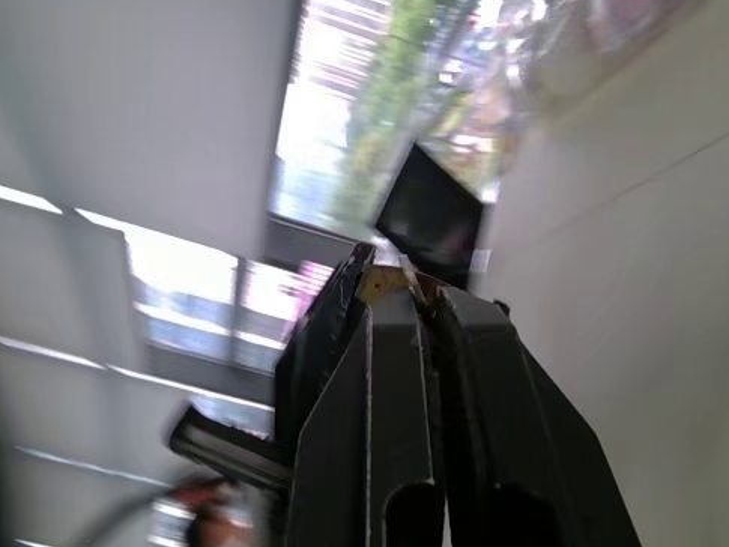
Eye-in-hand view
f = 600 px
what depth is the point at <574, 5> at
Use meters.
0.473 m.

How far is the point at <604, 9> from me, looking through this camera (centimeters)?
42.4 cm.

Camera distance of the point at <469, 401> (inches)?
2.6 in.

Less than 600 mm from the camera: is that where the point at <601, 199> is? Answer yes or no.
Yes.

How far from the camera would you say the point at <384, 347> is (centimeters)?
7.2 cm.

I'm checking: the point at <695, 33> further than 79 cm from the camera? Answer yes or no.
No.

